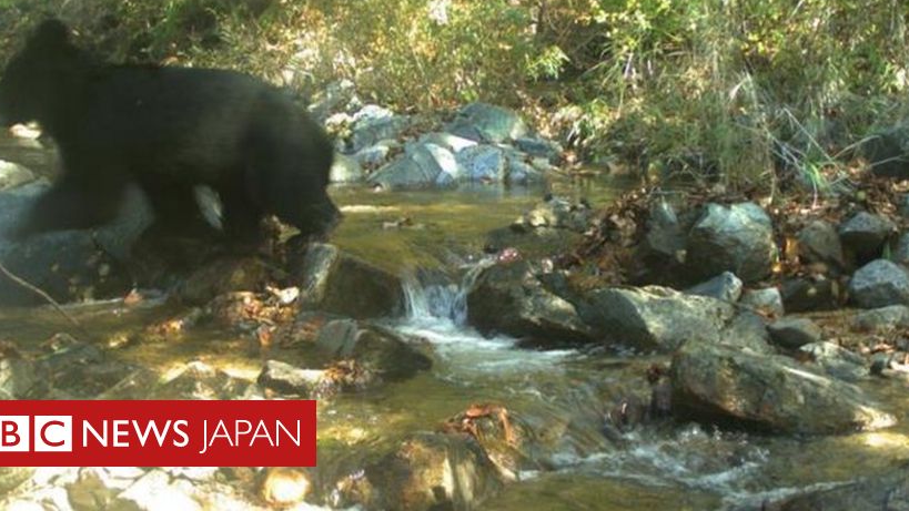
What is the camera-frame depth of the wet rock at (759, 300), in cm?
741.8
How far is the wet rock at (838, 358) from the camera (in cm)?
645.7
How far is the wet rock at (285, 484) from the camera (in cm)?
473.4
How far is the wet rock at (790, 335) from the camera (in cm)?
677.3
